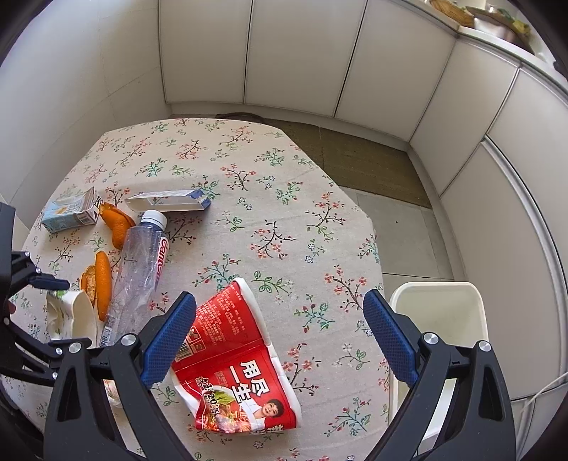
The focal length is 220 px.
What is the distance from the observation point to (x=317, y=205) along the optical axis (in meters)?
0.31

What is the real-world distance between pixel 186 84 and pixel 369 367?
43.69 inches

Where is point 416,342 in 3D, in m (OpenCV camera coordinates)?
(0.052, 0.041, 0.065)

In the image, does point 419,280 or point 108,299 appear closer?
point 108,299

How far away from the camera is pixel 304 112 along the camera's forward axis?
0.86 meters

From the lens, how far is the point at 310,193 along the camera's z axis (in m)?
0.32

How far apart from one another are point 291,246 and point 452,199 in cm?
68.4

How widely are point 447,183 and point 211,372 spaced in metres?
0.87

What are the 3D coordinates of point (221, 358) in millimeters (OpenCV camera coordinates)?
(-48, 102, 156)

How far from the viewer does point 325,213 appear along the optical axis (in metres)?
0.30

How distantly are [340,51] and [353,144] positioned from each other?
42.7cm

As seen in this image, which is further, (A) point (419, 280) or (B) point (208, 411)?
(A) point (419, 280)

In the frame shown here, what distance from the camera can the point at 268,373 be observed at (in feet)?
0.52

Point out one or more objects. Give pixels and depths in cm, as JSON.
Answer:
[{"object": "floral bench", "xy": [284, 213], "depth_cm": 29.2}, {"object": "red noodle wrapper", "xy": [234, 358], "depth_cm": 16.1}]

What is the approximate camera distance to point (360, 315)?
0.23 m

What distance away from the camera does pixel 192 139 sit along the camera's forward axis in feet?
1.15

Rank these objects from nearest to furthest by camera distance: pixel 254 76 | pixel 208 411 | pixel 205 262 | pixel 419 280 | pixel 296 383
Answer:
pixel 208 411 → pixel 296 383 → pixel 205 262 → pixel 419 280 → pixel 254 76

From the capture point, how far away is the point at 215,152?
1.108 feet
